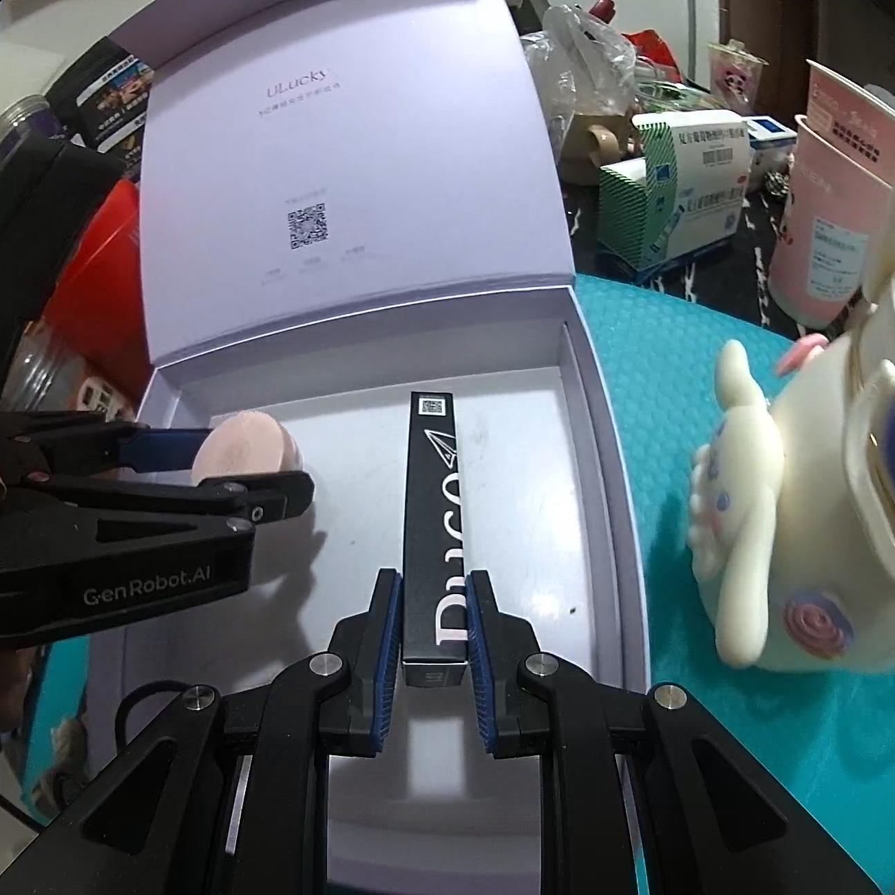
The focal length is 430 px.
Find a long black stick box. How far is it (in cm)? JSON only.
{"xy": [436, 638], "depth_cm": 10.6}
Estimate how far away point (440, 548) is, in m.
0.125
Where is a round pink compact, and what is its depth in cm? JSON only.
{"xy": [248, 443], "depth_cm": 16.4}
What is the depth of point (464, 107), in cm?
13.5
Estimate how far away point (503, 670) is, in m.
0.078
